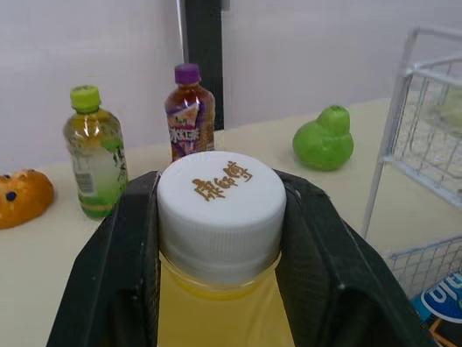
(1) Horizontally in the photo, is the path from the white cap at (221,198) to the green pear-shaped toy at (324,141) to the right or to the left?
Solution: right
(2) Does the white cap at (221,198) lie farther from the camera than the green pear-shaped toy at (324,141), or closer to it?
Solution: closer
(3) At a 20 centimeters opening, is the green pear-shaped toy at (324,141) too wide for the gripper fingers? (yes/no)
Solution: no
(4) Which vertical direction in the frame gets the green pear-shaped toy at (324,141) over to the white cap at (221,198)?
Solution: down
